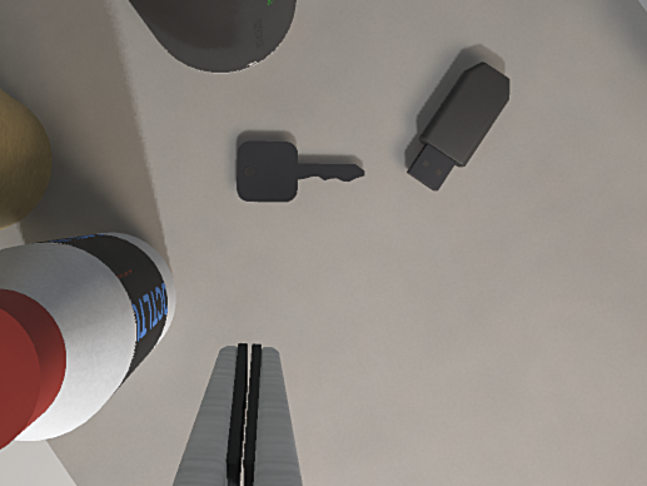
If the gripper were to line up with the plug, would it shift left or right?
right
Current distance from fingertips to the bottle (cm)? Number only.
4.2
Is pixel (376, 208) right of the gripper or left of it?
right
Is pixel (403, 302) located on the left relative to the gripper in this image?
No.
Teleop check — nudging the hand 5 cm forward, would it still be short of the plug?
Yes.
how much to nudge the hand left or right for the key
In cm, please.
right by 0.4
